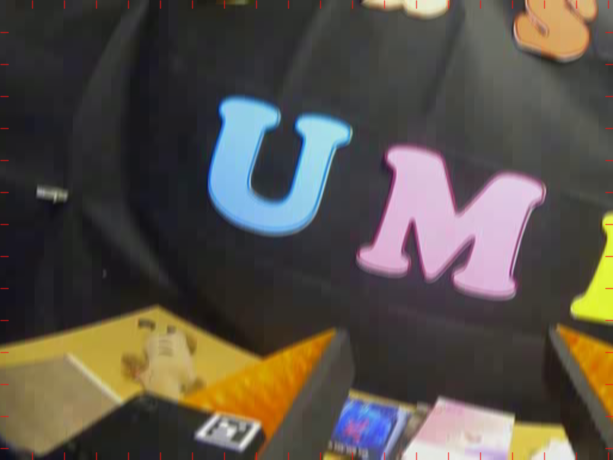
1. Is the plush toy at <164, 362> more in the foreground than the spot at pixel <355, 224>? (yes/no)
Yes.
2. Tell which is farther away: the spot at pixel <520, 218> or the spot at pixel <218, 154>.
The spot at pixel <218, 154>.
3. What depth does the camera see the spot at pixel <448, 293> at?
809 millimeters.
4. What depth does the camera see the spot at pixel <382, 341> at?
870 millimeters.
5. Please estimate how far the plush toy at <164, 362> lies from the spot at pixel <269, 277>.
369 millimeters.
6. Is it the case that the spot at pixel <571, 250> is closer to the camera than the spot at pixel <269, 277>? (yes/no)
Yes.
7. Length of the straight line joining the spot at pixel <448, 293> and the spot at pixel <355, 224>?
269 millimeters.
